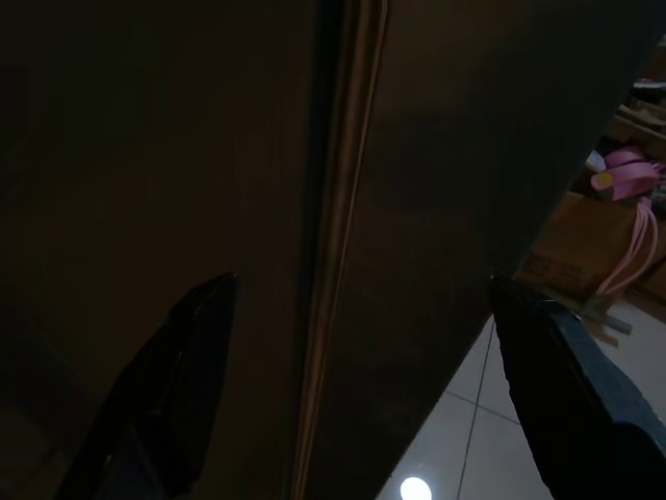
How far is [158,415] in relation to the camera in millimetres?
66

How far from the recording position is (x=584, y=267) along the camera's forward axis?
0.929 meters

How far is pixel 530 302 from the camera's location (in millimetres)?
87

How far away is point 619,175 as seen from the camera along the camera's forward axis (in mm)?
815

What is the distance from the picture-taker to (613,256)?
35.14 inches

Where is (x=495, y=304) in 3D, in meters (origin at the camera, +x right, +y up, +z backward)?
(0.039, -0.013, -0.099)

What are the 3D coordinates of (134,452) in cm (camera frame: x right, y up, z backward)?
(-3.1, -3.1, -6.4)

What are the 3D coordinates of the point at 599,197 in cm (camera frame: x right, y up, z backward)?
(55.2, 11.2, -85.0)

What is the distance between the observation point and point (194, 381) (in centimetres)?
7.9

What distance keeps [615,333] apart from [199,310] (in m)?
1.143

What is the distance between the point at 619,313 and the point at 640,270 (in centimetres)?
19.4

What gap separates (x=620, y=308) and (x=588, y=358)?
1.156 meters

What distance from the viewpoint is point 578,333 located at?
0.253ft

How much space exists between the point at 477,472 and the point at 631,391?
861 mm

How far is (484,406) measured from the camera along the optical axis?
2.835 ft

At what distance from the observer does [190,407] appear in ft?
0.254
